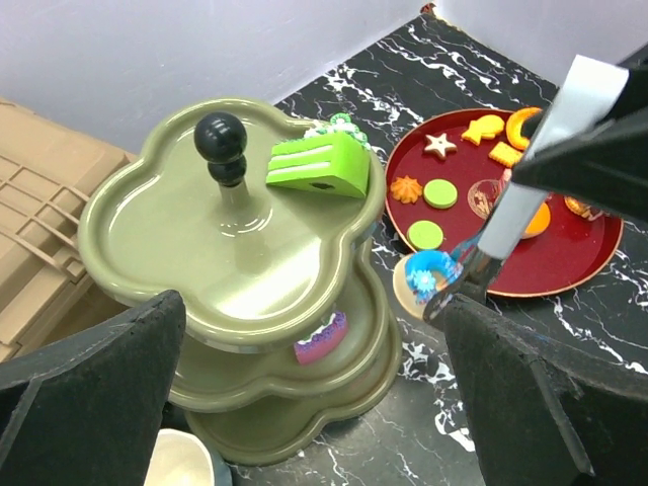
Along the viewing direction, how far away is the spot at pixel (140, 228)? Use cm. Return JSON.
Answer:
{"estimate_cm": 29.1}
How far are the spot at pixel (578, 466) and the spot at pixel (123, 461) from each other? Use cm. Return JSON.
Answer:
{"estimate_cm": 9.7}
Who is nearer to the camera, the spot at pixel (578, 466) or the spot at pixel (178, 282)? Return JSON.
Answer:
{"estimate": "spot at pixel (578, 466)"}
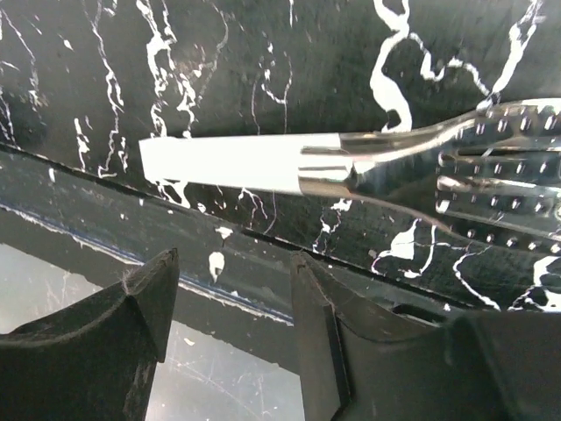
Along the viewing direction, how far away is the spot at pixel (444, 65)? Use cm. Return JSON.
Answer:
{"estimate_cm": 17.7}
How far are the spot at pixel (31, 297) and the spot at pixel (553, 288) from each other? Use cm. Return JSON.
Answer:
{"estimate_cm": 50.5}
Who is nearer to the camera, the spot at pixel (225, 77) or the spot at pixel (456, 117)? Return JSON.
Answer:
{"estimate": "spot at pixel (456, 117)"}
